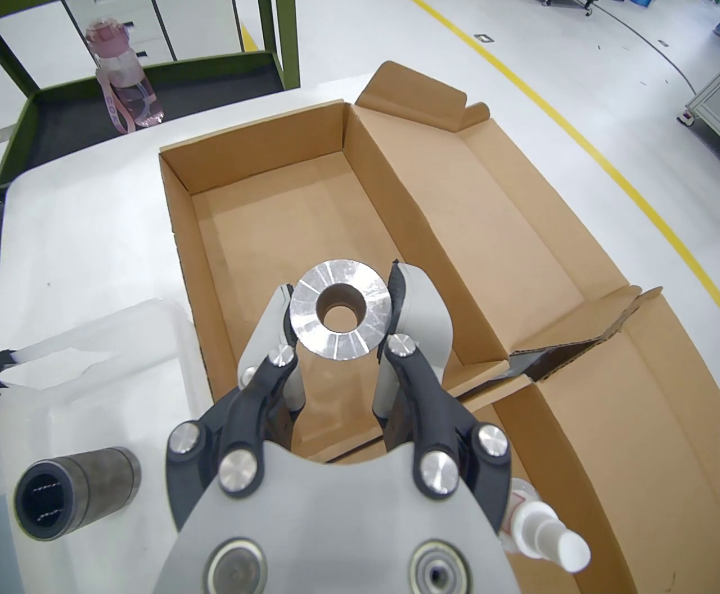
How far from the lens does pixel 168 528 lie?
0.206m

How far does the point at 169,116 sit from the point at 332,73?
1.114 m

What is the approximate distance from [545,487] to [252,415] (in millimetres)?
274

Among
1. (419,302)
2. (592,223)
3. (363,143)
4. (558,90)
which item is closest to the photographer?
(419,302)

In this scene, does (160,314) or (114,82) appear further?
(114,82)

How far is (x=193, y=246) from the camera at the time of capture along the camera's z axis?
0.879ft

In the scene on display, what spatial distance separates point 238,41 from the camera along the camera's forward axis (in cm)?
140.1

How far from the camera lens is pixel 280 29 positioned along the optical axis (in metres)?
0.402

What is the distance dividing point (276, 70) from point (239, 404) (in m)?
0.913

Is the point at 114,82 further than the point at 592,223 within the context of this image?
No

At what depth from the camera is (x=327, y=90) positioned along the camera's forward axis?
0.411 meters

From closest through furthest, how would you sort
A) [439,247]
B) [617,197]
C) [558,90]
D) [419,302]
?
[419,302] < [439,247] < [617,197] < [558,90]

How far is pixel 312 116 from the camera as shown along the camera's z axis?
0.981 feet

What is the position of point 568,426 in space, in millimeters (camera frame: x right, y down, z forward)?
(158, 102, 184)

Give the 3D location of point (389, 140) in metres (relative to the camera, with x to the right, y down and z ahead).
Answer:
(0.042, -0.160, 0.292)

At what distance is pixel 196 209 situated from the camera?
1.034 feet

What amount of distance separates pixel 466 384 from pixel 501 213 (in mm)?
233

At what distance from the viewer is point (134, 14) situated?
1123mm

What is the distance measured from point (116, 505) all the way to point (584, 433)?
1.192 feet

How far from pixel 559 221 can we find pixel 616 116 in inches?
80.25

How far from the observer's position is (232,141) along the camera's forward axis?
0.286 metres

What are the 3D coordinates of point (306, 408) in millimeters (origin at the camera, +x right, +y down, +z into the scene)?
(-40, 111, 242)

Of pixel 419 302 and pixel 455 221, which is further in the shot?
pixel 455 221
